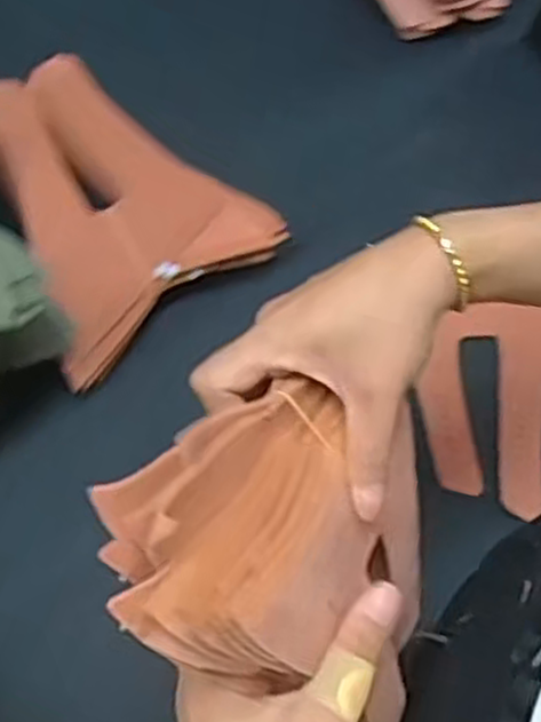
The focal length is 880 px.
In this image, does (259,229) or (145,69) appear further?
(145,69)

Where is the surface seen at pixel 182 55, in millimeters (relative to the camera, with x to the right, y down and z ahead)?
(-70, -245, 683)

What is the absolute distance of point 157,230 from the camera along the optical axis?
60.2 centimetres

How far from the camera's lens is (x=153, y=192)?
60.7 centimetres

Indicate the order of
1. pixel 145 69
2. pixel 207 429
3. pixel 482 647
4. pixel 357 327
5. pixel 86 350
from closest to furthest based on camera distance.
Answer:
1. pixel 207 429
2. pixel 357 327
3. pixel 482 647
4. pixel 86 350
5. pixel 145 69

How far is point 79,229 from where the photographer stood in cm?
59.6

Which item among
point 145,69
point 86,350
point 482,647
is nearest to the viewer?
point 482,647

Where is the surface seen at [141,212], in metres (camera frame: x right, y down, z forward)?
(-0.090, -0.104, 0.604)

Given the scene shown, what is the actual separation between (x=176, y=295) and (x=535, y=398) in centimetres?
25.3

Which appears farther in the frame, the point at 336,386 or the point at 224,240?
the point at 224,240

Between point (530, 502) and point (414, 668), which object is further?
point (530, 502)

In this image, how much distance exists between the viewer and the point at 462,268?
0.380 metres

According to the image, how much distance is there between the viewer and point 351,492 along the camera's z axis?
1.281 feet

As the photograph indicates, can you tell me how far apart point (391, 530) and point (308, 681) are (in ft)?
0.395

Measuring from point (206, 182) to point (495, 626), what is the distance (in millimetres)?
335

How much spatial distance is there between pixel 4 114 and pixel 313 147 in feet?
0.797

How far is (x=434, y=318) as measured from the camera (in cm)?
38.4

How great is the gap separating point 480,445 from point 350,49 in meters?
0.324

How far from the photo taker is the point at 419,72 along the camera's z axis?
0.699 meters

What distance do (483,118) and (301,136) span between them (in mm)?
148

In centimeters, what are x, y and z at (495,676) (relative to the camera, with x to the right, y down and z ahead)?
(10.5, 14.5, 44.4)

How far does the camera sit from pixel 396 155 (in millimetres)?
699

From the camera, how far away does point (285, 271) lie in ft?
2.077
